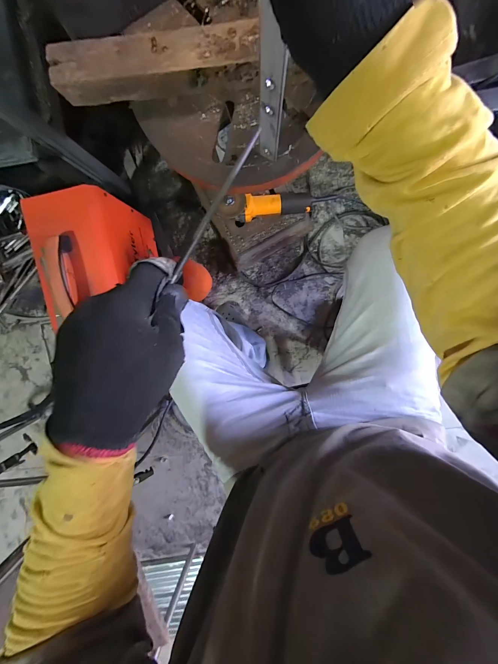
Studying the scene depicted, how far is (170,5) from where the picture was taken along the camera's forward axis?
34.3 centimetres

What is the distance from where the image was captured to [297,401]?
1.530 ft

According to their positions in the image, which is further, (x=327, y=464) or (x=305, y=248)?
(x=305, y=248)

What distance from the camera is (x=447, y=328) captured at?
0.721ft

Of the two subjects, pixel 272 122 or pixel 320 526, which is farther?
pixel 272 122

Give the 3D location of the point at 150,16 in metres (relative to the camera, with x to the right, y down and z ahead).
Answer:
(-0.129, -0.413, 0.347)

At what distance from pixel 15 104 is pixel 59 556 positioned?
765 millimetres

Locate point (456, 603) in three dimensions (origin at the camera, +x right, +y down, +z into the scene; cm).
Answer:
(10.6, 13.9, 13.6)

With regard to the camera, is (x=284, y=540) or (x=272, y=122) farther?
(x=272, y=122)

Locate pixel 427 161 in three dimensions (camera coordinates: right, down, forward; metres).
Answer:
(0.106, -0.102, 0.158)

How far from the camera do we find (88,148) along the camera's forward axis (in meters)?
0.80

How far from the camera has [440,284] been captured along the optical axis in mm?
201

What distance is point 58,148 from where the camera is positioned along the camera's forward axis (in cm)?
63.2

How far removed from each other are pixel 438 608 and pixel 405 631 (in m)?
0.02

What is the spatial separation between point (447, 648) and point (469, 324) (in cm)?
18.9

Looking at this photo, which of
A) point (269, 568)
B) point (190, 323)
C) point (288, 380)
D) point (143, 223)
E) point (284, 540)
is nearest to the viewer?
point (269, 568)

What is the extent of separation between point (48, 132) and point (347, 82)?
0.74 m

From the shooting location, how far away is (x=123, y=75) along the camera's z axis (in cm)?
33.1

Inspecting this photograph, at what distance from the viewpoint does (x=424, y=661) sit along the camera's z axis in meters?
0.12

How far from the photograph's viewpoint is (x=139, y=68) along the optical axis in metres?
0.32

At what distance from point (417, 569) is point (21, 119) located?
0.88m

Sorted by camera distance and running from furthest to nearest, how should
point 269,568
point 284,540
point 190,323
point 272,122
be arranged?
1. point 190,323
2. point 272,122
3. point 284,540
4. point 269,568

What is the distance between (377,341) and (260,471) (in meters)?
0.28
